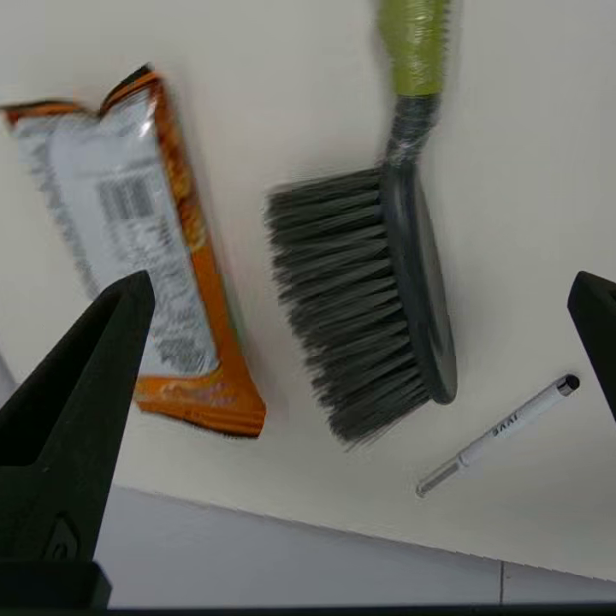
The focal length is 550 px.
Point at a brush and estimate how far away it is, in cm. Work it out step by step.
Pixel: (347, 221)
Endpoints: (267, 224), (429, 220)
Apparent span = √((429 − 267)² + (224 − 220)²) = 162 px
Real span ≈ 7.6 cm
Distance = focal length × real span / apparent span = 550 × 7.6 / 162 = 25.8 cm
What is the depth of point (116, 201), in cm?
27.2
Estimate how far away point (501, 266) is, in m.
0.277
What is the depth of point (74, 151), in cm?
26.6
